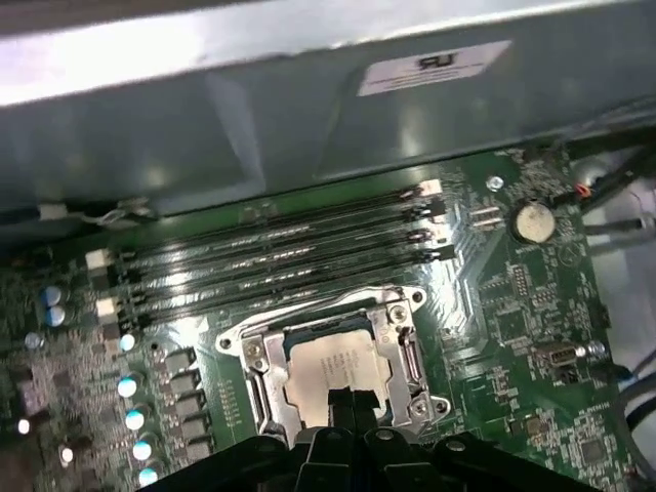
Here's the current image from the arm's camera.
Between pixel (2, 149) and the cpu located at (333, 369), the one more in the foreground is pixel (2, 149).
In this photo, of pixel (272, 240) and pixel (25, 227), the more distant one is pixel (272, 240).
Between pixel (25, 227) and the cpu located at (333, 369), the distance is 13.8 centimetres.
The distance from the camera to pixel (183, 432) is 18.3 centimetres.
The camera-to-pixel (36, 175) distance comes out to 11.1 centimetres.
